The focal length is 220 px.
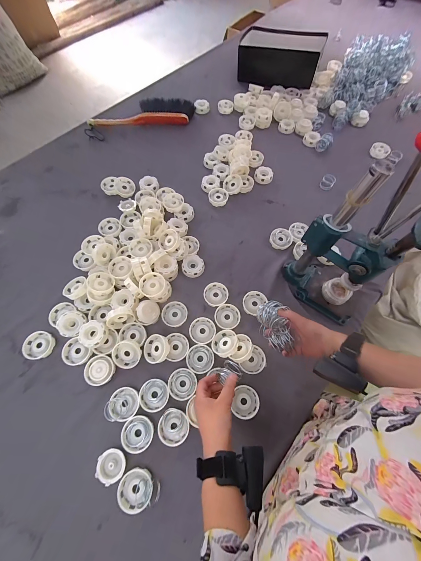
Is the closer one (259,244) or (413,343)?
(259,244)

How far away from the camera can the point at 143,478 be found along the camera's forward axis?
46.3 centimetres

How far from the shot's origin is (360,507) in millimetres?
170

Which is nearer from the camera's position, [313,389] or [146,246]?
[313,389]

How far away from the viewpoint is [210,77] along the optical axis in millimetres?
1011

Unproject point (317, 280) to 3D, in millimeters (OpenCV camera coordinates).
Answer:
(290, -1, 594)

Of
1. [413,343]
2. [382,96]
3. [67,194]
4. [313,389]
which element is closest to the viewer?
[313,389]

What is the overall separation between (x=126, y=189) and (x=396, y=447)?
844 mm

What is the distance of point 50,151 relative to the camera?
2.656 feet

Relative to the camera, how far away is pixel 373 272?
1.374 feet

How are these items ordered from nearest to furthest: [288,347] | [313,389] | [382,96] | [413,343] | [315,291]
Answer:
1. [288,347]
2. [313,389]
3. [315,291]
4. [382,96]
5. [413,343]

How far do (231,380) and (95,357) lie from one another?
350 millimetres

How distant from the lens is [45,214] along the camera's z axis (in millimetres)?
754

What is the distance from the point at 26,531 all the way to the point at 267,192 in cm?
106.2

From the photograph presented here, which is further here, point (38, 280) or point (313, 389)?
point (38, 280)

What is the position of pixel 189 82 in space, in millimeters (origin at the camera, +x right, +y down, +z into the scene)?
(-99, -923, 1020)

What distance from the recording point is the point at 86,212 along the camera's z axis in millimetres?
765

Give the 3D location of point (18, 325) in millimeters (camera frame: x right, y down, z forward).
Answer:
(-523, 123, 599)

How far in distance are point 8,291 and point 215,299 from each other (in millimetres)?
610

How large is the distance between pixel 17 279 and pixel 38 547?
2.078ft

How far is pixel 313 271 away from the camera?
61.1 centimetres

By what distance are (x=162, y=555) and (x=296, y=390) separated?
45.3 centimetres

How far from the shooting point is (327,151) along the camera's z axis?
83.2 cm
